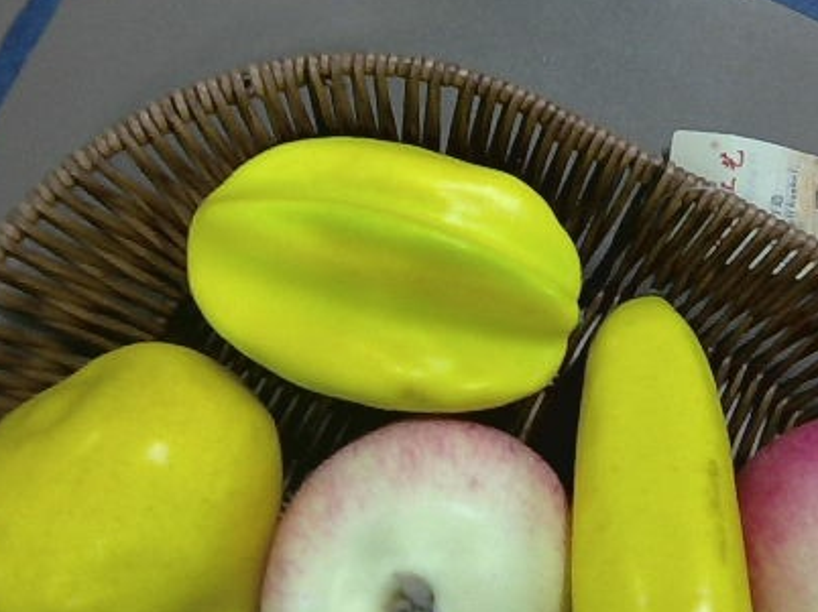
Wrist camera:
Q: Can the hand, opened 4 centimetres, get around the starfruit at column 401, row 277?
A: No.
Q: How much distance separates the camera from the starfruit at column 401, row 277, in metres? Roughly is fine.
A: Roughly 0.23 metres.
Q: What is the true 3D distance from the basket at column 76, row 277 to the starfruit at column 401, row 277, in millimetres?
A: Roughly 99 millimetres.
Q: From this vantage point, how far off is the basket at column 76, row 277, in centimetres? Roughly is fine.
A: Roughly 26 centimetres.
